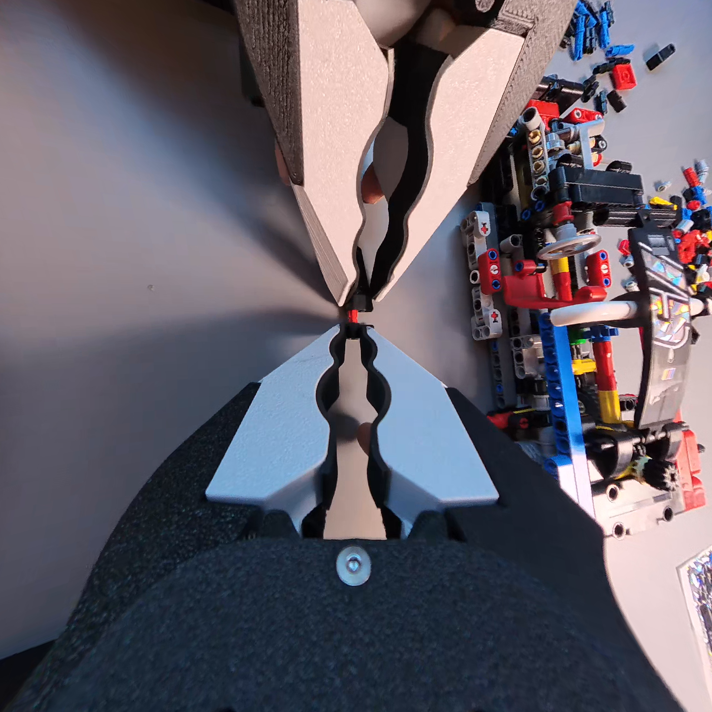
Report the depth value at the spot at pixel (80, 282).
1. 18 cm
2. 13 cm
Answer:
2
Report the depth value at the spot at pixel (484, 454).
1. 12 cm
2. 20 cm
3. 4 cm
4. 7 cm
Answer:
4
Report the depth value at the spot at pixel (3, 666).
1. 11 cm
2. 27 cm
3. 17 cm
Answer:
1
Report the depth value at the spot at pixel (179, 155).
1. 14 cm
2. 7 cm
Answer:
1
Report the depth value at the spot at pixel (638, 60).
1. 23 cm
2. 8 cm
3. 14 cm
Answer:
1
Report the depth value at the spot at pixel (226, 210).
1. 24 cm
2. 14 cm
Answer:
2
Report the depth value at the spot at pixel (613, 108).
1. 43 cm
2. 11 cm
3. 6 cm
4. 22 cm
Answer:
4
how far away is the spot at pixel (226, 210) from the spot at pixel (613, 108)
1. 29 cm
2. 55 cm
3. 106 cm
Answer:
1
